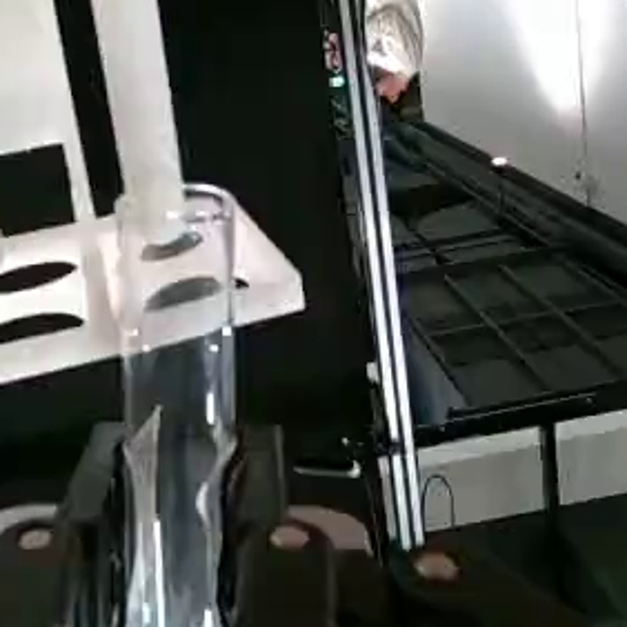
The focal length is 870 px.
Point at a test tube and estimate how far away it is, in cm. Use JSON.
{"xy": [174, 254], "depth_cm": 13.1}
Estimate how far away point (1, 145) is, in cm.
16.6
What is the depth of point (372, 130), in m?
1.344
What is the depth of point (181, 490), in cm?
13.6
